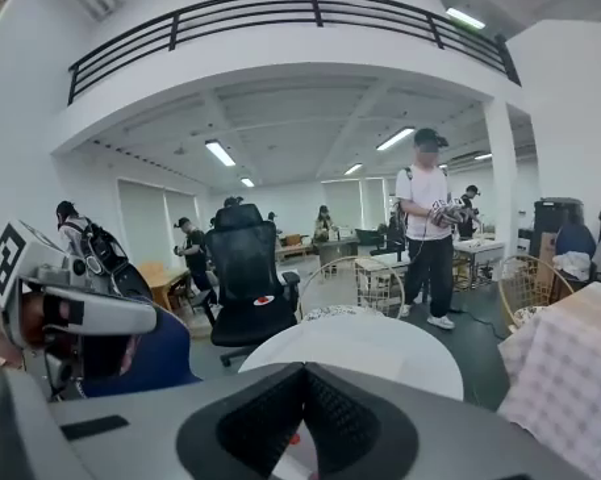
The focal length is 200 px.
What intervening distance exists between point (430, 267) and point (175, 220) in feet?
17.885

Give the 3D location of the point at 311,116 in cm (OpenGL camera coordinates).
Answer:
(15.4, 199.8, -299.4)

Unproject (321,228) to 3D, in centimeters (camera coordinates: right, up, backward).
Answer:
(44.1, 25.4, -417.3)

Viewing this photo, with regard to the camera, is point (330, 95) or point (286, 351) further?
point (330, 95)

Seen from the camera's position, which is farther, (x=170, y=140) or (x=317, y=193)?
(x=317, y=193)

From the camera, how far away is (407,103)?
2.588m

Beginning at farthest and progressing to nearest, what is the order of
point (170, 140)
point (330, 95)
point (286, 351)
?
point (170, 140) > point (330, 95) > point (286, 351)

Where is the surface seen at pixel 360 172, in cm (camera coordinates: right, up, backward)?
(166.0, 189.5, -533.2)

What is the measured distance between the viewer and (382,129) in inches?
139.35

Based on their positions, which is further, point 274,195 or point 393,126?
point 274,195

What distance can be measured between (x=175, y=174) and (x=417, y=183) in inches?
208.84

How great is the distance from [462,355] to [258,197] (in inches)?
207.68

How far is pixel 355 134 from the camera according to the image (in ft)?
12.482

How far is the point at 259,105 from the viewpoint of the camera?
2.521 m

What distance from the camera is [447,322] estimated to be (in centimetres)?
136.2

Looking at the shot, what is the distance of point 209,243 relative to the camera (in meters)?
1.391

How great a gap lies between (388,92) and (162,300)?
4.389 metres

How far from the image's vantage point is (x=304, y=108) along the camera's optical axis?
2739 mm

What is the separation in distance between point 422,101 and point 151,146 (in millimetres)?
4374

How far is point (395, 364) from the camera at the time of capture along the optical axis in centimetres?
26.5

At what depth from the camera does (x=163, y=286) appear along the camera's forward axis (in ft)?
8.087

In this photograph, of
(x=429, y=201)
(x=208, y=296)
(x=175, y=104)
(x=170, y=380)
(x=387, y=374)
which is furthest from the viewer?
(x=175, y=104)

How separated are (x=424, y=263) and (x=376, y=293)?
0.593 meters
